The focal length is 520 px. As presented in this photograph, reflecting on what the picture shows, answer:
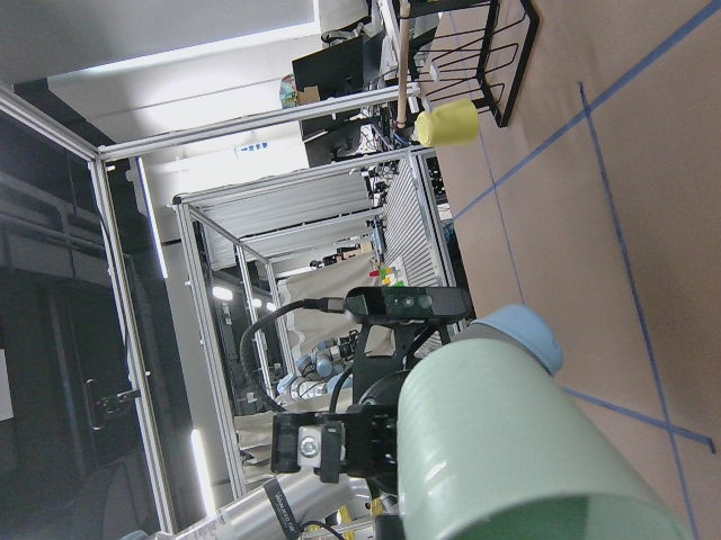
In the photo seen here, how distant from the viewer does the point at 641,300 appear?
0.620 meters

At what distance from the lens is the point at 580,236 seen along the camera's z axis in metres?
0.736

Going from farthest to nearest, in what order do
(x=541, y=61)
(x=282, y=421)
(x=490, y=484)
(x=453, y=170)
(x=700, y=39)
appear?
(x=453, y=170), (x=541, y=61), (x=700, y=39), (x=282, y=421), (x=490, y=484)

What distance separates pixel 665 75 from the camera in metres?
0.495

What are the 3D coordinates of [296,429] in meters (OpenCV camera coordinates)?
(-0.043, 0.105, 0.341)

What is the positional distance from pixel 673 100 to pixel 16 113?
1314 mm

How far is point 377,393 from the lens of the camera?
1.246ft

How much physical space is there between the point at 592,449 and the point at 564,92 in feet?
1.961

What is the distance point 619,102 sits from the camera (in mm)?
577

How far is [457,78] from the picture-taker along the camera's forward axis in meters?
1.108

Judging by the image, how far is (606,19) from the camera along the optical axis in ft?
1.848

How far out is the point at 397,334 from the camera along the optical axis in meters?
0.410

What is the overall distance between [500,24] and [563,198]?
30.7cm

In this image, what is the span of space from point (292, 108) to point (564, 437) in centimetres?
138.5

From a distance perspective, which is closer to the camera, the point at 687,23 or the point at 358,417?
the point at 358,417

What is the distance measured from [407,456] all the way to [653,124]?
1.526ft

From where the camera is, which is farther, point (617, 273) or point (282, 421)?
point (617, 273)

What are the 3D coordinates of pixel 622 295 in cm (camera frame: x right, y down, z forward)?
(33.0, 3.4, 65.9)

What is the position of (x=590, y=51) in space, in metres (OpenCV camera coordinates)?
(0.267, -0.253, 0.606)

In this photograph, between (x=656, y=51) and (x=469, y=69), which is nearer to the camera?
(x=656, y=51)

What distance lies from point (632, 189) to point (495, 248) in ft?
1.776

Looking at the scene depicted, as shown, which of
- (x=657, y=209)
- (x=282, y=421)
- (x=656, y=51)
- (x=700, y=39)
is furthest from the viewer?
(x=657, y=209)

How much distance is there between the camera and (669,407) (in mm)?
612
